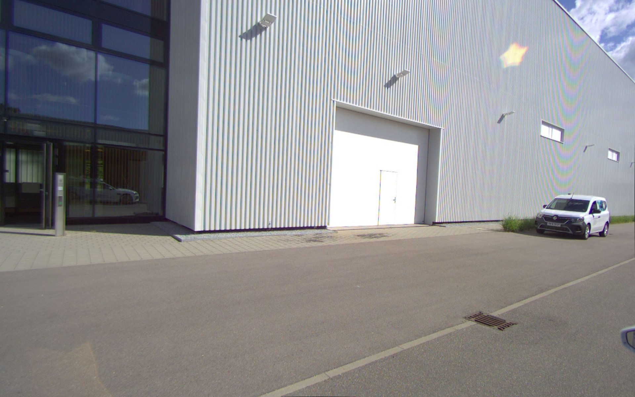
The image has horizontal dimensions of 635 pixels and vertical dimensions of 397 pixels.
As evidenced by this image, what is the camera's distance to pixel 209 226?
29.6ft

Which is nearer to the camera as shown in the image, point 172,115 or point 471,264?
point 471,264

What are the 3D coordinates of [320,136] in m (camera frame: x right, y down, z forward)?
(0.02, -2.11, 11.14)

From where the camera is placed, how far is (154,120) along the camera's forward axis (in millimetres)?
13187

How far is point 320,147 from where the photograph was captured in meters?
11.1

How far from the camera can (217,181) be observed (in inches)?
358

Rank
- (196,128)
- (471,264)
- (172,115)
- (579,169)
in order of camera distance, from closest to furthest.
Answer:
(471,264) → (196,128) → (172,115) → (579,169)

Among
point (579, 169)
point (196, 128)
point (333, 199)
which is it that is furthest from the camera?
point (579, 169)

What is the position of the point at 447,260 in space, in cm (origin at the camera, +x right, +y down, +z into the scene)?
(298, 133, 758)

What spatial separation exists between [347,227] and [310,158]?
303 cm

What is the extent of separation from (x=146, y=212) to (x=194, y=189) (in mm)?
6500

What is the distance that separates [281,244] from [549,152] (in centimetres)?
2370

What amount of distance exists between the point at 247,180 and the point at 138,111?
15.8ft

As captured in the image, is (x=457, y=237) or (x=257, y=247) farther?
(x=457, y=237)

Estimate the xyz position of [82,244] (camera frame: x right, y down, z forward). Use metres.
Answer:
(-5.06, 0.89, 6.94)

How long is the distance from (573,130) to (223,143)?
29.1m

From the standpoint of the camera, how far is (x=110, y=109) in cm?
1066

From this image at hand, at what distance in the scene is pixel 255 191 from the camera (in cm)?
982

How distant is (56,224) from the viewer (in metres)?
8.12

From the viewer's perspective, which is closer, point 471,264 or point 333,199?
point 471,264

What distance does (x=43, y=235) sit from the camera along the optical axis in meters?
7.78

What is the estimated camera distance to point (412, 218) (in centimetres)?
1552

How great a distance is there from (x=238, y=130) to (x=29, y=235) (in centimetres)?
556
